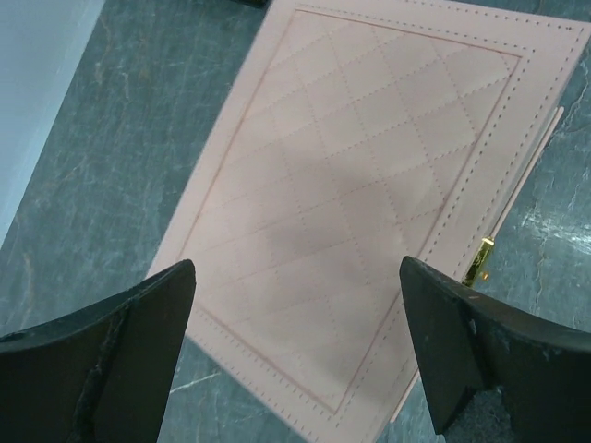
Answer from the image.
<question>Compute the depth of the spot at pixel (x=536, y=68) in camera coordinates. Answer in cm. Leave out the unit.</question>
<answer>16</answer>
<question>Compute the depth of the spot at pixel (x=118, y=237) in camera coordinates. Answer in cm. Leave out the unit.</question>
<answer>41</answer>
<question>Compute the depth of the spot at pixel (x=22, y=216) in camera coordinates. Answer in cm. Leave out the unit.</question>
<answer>51</answer>
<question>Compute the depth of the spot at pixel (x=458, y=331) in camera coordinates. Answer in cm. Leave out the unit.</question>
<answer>10</answer>
